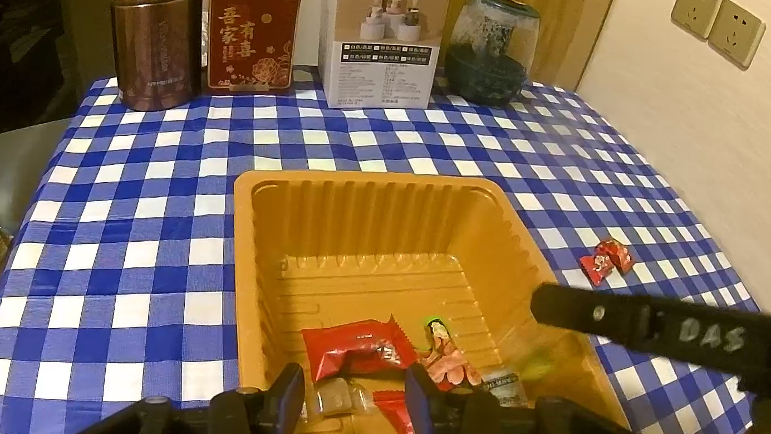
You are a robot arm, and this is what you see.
closer one? the orange tray / the red snack packet at (368, 345)
Options: the orange tray | the red snack packet
the red snack packet
Need depth of the white box from the camera.
Options: 248 millimeters | 93 millimeters | 404 millimeters | 152 millimeters
404 millimeters
Roughly how long would you say the red snack packet at (368, 345) is?
Options: 64 millimeters | 296 millimeters | 138 millimeters | 635 millimeters
64 millimeters
